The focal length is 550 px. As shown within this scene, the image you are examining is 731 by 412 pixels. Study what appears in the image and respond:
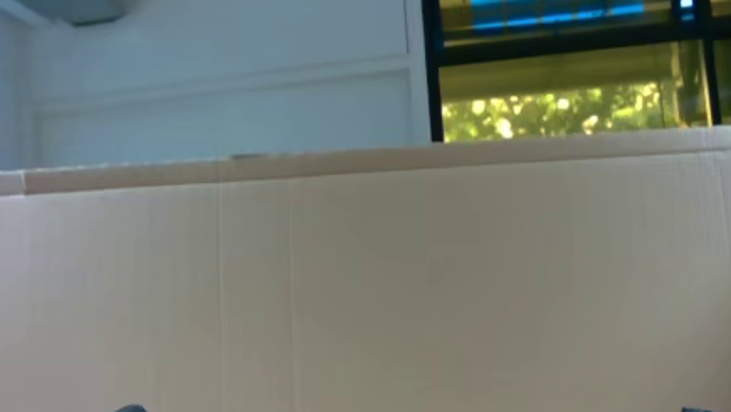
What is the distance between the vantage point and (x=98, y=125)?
8.769 ft

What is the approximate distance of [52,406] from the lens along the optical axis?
0.72m

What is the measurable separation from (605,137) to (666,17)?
2023 mm

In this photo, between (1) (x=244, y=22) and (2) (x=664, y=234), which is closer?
(2) (x=664, y=234)

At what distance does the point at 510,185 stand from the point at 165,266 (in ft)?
1.47

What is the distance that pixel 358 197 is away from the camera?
682 mm

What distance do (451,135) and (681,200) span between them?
180.9 centimetres

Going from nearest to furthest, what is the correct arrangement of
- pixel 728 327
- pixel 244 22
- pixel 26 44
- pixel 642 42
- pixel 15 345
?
pixel 728 327 → pixel 15 345 → pixel 642 42 → pixel 244 22 → pixel 26 44

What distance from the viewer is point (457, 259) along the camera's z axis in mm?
651

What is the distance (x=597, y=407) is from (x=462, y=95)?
1.95 m

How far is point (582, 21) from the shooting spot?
2.32 meters

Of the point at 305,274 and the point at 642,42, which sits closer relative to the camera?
the point at 305,274

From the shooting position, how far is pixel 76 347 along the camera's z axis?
73.2cm

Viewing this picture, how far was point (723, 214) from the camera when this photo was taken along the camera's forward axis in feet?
1.98

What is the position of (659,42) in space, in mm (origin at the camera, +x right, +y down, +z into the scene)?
(1259, -699, 2238)

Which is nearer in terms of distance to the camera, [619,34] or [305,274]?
[305,274]

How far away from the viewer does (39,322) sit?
0.75 meters

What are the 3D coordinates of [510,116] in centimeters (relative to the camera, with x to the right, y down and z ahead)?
(63.9, -39.0, 236.3)

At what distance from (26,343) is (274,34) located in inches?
80.82

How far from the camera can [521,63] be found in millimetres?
2372

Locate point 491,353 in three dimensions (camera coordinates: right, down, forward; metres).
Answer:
(0.151, 0.176, 0.630)

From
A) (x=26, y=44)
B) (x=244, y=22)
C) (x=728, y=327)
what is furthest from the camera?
(x=26, y=44)

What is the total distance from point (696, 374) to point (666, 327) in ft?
0.21
